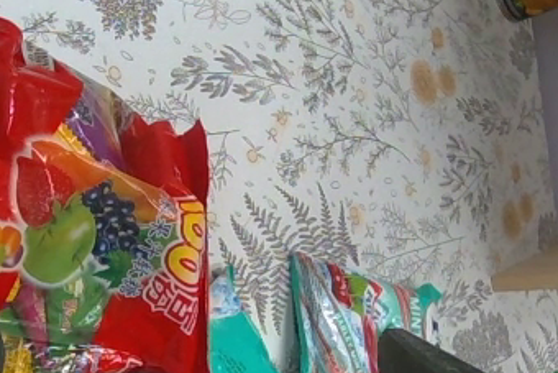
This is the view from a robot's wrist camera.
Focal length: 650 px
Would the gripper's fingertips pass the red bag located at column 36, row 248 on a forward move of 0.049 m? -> no
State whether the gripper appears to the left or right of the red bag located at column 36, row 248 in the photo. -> right
